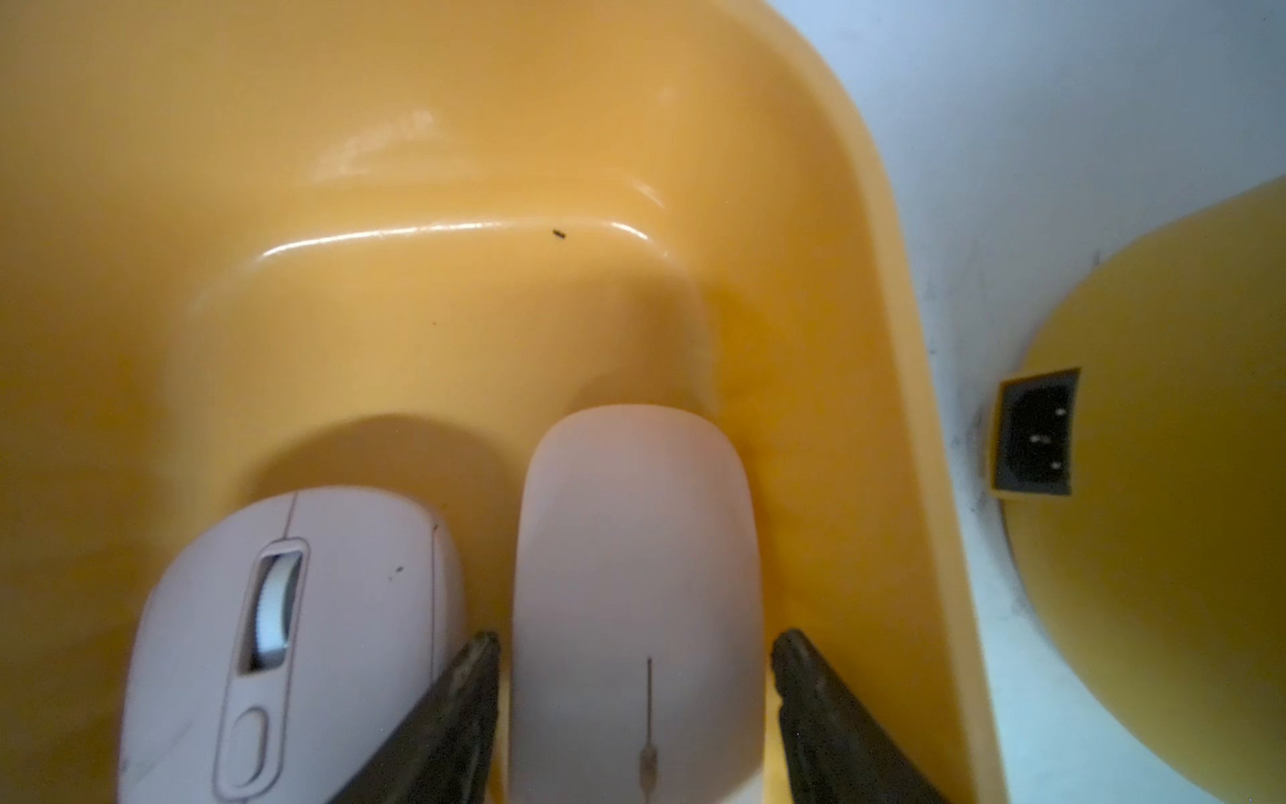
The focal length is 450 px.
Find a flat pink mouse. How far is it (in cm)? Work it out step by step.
Location: (632, 529)
Edge pixels: (514, 602), (762, 610)
Size in the image = sqrt((762 - 514)**2 + (610 - 602)**2) = 248 px
Real size ~ 5.5 cm
Depth = focal length * real size / size in the image = 450 * 5.5 / 248 = 10.0 cm
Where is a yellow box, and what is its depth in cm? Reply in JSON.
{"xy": [871, 347], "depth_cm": 7.5}
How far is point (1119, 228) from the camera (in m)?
0.16
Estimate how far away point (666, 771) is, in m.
0.09
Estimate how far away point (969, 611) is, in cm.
6.7
